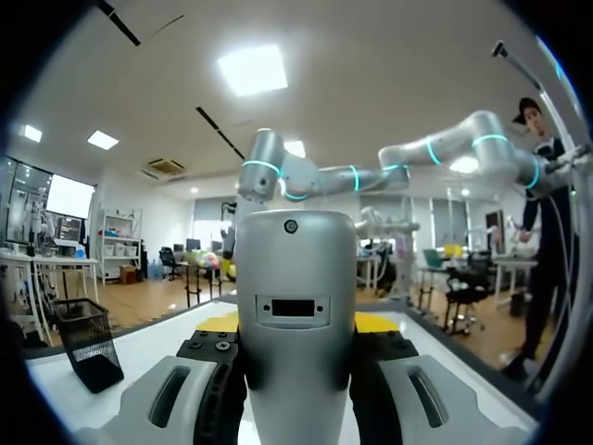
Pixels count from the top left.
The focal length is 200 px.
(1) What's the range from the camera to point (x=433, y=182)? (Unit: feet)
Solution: 13.1
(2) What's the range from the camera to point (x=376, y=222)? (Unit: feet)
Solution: 4.7
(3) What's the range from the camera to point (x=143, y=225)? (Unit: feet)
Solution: 12.5
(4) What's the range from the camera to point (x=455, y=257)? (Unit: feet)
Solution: 11.1
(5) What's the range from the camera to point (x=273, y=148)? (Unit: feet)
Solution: 1.6
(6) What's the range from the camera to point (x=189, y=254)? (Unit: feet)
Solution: 6.8
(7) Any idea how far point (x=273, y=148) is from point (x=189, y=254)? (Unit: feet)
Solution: 6.9
